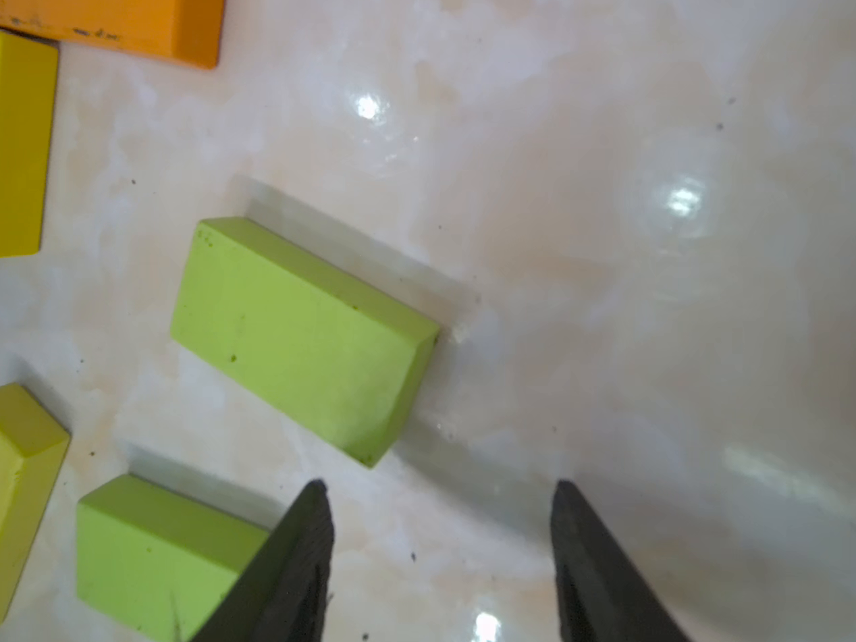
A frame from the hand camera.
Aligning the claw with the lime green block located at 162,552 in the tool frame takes 0.074 m to the left and 0.026 m down.
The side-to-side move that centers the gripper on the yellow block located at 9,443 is 0.132 m to the left.
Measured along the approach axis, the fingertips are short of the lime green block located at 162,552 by 0.009 m.
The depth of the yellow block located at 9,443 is 0.136 m.
